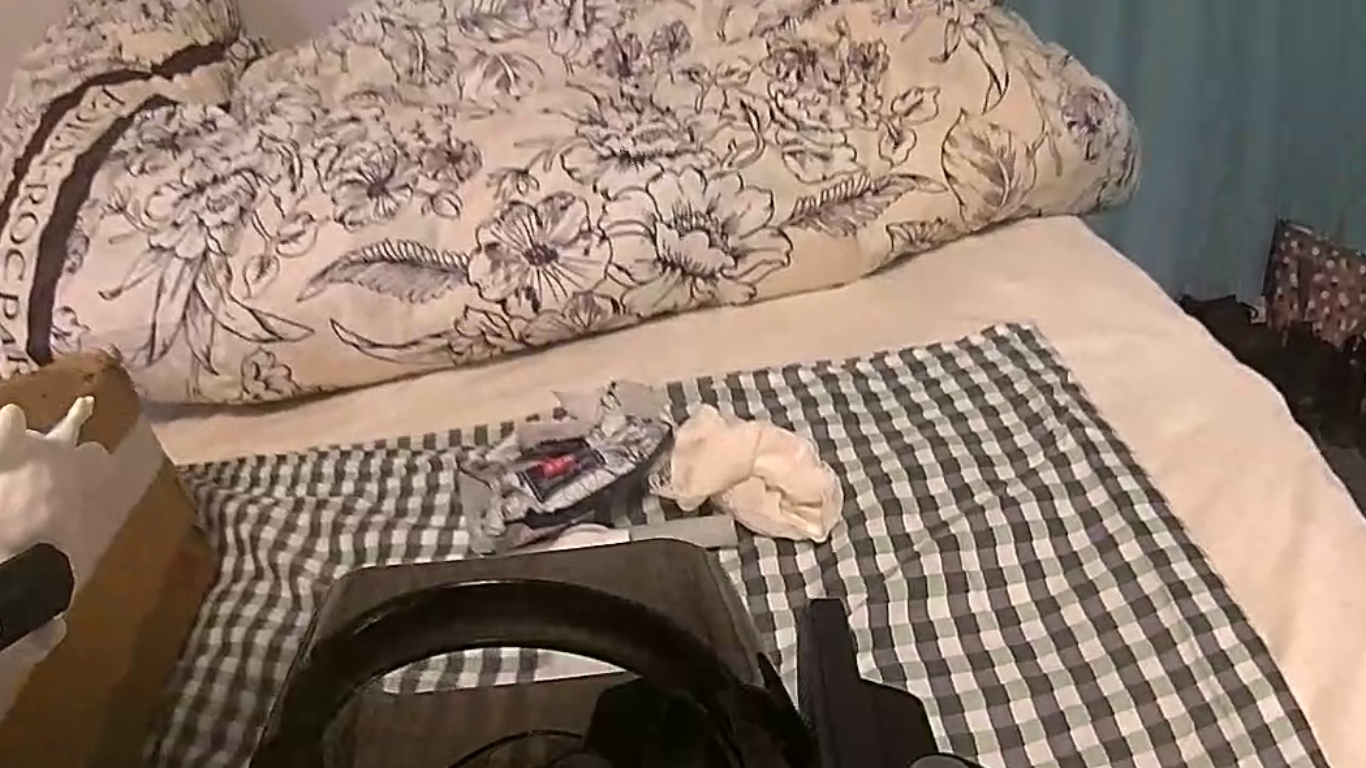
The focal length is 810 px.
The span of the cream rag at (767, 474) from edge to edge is 5.0 centimeters.
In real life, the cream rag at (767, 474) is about 8.6 centimeters long.
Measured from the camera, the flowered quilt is 57.3 centimeters away.
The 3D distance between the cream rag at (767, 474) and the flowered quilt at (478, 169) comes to 35.6 centimeters.
